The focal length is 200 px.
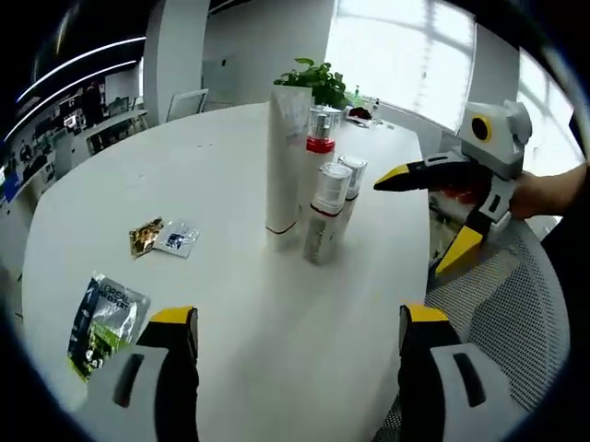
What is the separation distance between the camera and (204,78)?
8.479ft

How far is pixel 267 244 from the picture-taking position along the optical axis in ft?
0.831

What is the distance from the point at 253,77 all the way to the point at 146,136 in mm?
2498

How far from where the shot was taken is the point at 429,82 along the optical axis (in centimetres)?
142.0

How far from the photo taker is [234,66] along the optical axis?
89.74 inches

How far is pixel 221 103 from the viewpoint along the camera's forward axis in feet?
9.120

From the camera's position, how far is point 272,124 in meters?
0.141

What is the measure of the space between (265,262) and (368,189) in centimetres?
28.6

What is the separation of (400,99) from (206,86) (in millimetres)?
3253

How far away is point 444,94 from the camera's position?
1.396 meters

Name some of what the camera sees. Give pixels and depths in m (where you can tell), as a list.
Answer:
- red collar [320, 144]: 0.201 m
- potted plant [318, 81]: 0.738 m
- round white table [230, 304]: 0.184 m
- grey mesh chair [515, 313]

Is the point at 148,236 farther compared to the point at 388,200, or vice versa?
the point at 388,200

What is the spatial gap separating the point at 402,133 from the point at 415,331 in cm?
150.4

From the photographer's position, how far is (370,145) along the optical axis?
27.26 inches

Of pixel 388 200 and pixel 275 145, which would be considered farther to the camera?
pixel 388 200

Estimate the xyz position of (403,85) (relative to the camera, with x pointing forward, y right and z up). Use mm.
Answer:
(1614, 1202, 1570)

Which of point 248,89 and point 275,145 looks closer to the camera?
point 275,145

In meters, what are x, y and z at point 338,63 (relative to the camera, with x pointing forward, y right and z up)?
(1.807, 0.486, 1.944)
